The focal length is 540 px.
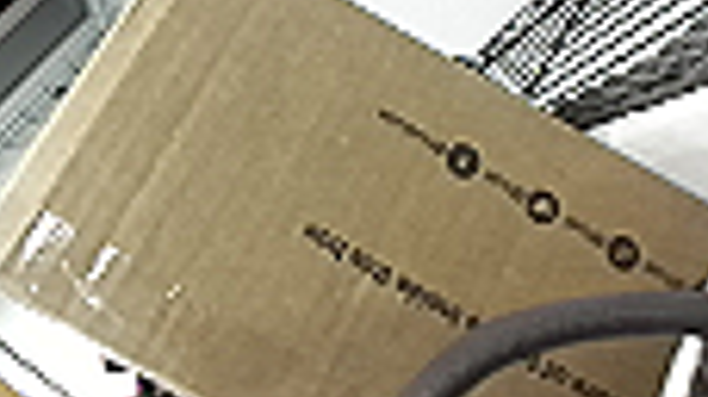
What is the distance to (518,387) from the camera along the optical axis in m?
0.155

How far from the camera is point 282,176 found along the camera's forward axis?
0.141 m

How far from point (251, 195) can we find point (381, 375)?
0.059 metres

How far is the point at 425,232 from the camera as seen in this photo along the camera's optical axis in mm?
151

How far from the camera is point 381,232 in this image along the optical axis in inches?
5.82

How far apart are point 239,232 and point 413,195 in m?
0.048

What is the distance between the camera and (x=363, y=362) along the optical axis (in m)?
0.145

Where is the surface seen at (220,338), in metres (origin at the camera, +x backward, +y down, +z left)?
(-0.135, 0.036, 0.034)

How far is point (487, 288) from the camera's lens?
0.155 meters

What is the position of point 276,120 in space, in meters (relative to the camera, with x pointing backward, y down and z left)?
(-0.143, -0.021, 0.021)

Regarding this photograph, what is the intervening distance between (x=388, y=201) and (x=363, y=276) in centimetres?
2.1

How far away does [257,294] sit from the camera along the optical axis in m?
0.138

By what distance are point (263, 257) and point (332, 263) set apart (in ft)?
0.060

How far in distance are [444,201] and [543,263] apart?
0.033 meters

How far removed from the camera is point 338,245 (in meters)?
0.144

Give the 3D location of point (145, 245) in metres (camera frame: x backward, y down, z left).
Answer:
(-0.131, 0.012, 0.052)

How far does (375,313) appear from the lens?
0.146 meters

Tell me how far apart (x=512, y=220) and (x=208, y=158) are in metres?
0.085
